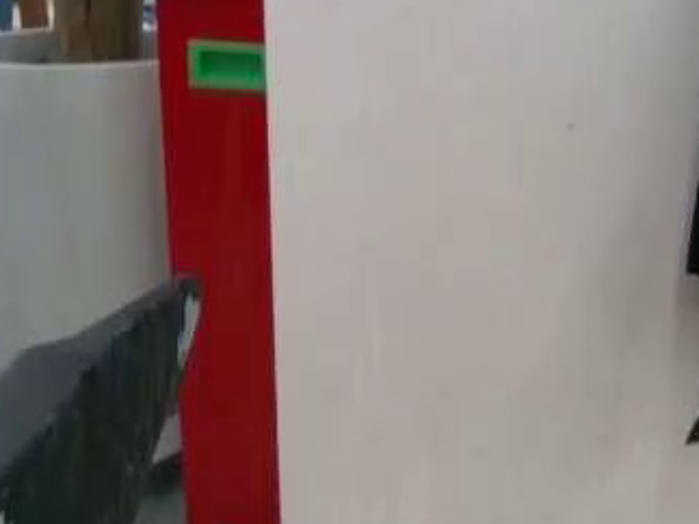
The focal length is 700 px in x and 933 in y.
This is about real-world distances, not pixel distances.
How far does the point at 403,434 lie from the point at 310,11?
0.32m

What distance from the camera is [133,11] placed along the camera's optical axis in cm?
102.0

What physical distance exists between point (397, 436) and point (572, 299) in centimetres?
20.3

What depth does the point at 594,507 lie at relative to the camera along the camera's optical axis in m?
0.68

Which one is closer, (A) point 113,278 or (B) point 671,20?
(B) point 671,20

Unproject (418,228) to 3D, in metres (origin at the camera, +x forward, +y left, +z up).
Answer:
(0.653, -0.066, 0.023)

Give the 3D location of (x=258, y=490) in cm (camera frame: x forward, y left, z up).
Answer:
(91.1, 11.5, -22.2)

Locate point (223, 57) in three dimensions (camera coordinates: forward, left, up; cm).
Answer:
(80.6, 13.8, 17.0)

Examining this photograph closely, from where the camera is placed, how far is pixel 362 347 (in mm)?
691

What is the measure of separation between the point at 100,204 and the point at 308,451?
0.38m

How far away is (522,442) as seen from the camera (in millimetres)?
679

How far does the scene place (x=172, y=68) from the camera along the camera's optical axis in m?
0.82

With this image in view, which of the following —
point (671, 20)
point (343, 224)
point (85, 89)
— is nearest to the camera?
point (671, 20)

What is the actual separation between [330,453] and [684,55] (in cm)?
43.9

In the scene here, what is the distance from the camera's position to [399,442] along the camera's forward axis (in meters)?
0.71

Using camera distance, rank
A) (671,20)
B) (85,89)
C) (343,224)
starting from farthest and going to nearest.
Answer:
(85,89)
(343,224)
(671,20)

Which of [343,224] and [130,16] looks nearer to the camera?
[343,224]

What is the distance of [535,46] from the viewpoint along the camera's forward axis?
0.60 metres

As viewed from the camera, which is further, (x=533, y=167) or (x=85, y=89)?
(x=85, y=89)

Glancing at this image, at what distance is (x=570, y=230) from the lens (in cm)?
62.4

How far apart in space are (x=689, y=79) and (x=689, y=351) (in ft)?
0.62

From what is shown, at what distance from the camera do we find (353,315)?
2.249ft

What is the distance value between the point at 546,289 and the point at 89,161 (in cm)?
57.3
